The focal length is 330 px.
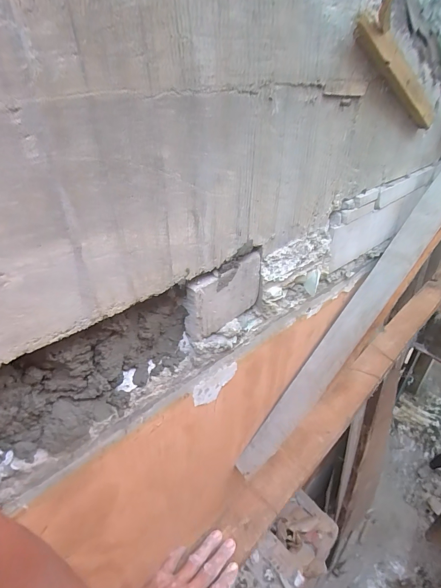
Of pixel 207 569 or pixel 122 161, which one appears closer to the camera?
pixel 207 569

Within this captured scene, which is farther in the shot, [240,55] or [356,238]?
[356,238]

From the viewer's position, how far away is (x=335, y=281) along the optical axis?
144.8 cm

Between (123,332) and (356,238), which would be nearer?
(123,332)

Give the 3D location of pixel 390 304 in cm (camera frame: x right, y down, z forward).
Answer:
(76.9, 4.7, 151.0)

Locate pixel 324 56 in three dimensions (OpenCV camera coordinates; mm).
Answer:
(271, -620, 872)

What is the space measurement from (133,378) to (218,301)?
1.017 ft

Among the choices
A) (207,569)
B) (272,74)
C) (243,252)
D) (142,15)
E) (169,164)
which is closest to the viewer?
(207,569)

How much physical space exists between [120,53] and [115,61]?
14mm

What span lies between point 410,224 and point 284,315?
89.1 cm

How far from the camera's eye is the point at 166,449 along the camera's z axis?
1.074 m

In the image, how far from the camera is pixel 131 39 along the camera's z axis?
1.662 feet

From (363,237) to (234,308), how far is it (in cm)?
79.9

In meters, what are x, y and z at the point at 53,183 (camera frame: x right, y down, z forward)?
(-0.259, -0.172, 0.519)

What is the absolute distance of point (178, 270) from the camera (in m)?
0.780

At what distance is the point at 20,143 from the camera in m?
0.464

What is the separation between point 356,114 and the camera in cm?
110.9

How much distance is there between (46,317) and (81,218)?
189 millimetres

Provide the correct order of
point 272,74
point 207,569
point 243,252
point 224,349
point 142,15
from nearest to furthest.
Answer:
point 207,569 < point 142,15 < point 272,74 < point 243,252 < point 224,349

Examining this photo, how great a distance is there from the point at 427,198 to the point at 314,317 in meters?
0.862

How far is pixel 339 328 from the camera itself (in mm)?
1592

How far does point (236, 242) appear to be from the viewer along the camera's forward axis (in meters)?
0.893

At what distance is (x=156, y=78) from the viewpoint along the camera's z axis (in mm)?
568
